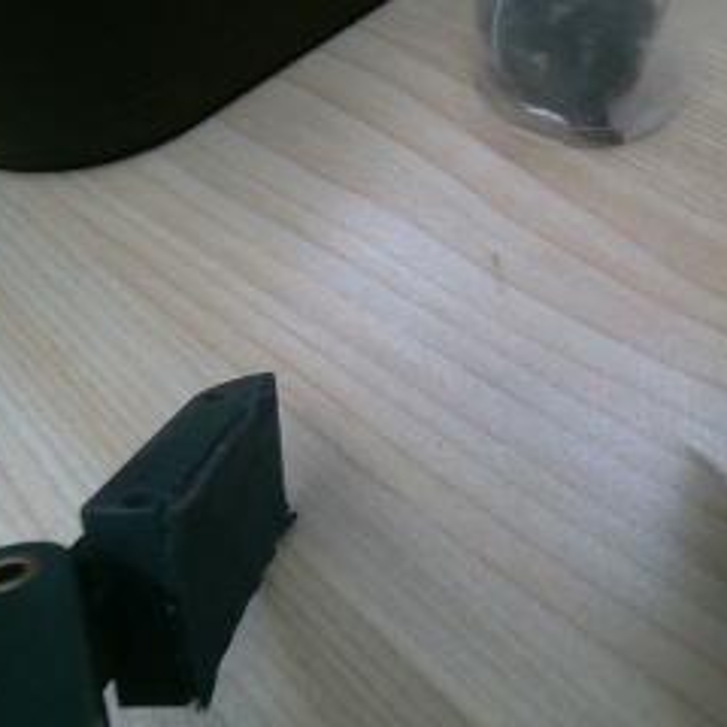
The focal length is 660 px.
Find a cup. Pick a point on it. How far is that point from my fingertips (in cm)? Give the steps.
Where the fingertips would meet: pixel (504, 414), depth ≈ 11.2 cm
Cup: pixel (586, 59), depth ≈ 12.9 cm
Forward = object depth - fingertip depth = 12.9 - 11.2 = 1.7 cm
Right of the fingertips ≈ 1.7 cm
Down from the fingertips ≈ -6.9 cm
Total distance = sqrt(forward^2 + right^2 + down^2) = sqrt(1.7^2 + 1.7^2 + (-6.9)^2) = 7.3 cm
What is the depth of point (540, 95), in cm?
14.0
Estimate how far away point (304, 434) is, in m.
0.110
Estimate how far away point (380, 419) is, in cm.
11.1
